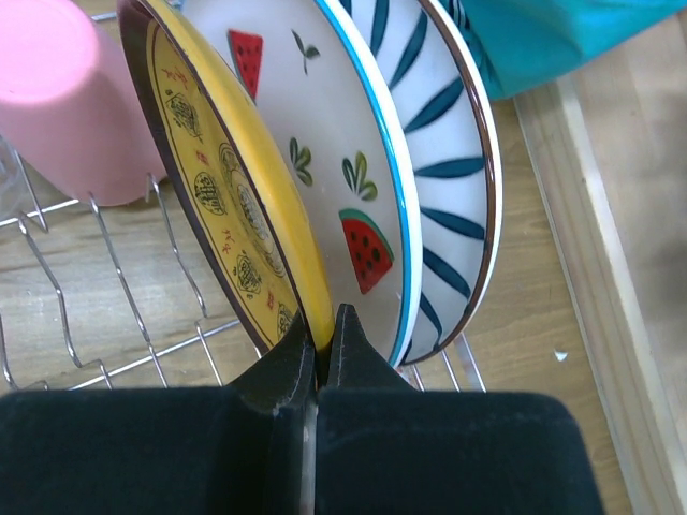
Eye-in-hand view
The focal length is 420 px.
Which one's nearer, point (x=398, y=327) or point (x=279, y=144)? point (x=398, y=327)
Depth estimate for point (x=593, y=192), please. 33.0 cm
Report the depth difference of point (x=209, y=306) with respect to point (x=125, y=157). 8.0 cm
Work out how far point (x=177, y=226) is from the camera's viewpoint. 29.9 cm
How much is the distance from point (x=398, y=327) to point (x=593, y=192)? 26.9 cm
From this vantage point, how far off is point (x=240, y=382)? 8.3 cm
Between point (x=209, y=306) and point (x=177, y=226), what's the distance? 6.1 cm
